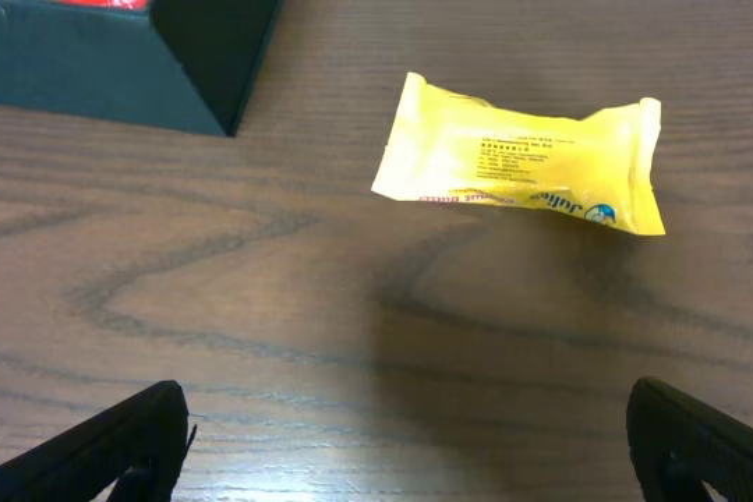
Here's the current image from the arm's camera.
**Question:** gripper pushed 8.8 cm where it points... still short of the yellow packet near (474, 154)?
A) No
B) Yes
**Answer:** B)

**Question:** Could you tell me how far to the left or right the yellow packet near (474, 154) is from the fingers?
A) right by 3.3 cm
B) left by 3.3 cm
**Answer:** A)

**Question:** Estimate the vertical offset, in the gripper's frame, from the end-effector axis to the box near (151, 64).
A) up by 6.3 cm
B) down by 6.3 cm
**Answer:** A)

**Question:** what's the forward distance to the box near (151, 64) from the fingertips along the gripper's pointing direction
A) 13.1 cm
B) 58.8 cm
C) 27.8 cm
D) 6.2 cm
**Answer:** A)

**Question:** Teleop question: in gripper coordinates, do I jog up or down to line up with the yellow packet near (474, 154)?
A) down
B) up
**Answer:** B)

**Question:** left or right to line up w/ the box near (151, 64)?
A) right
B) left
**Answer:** B)

